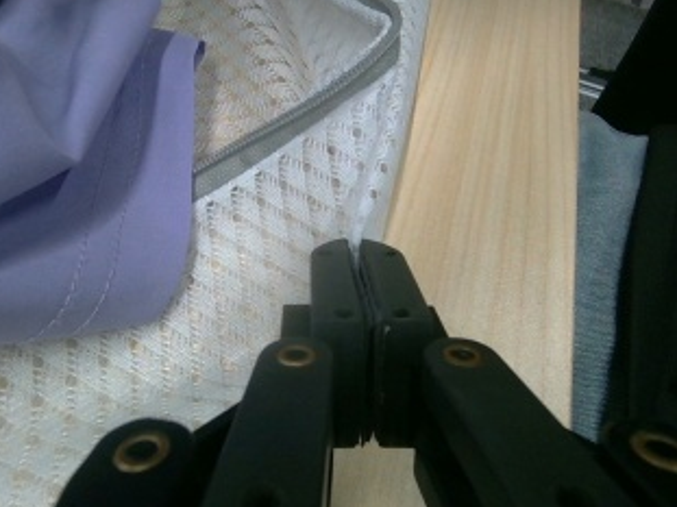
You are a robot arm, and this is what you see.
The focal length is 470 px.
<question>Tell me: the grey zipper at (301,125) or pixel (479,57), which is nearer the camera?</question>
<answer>the grey zipper at (301,125)</answer>
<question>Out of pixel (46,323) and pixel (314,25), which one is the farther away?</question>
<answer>pixel (314,25)</answer>
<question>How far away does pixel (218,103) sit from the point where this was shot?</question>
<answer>14.5 centimeters</answer>
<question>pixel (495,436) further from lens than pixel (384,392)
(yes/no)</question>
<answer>no</answer>
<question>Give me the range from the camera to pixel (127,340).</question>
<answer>9.2 centimeters</answer>
